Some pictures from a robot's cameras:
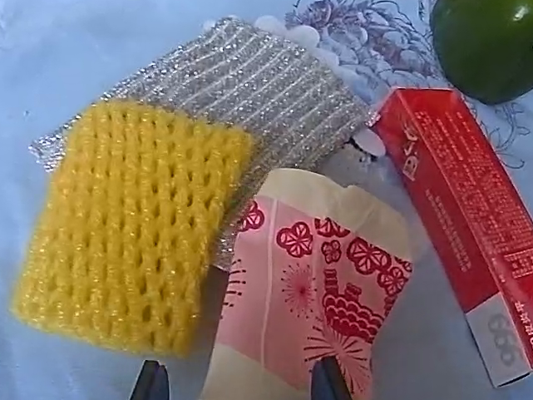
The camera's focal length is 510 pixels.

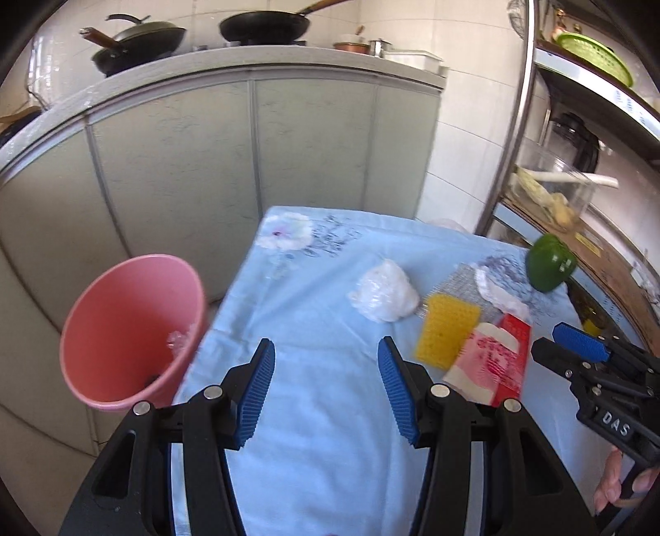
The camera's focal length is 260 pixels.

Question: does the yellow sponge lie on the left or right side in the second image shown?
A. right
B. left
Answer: A. right

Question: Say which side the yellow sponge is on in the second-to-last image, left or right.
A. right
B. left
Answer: B. left

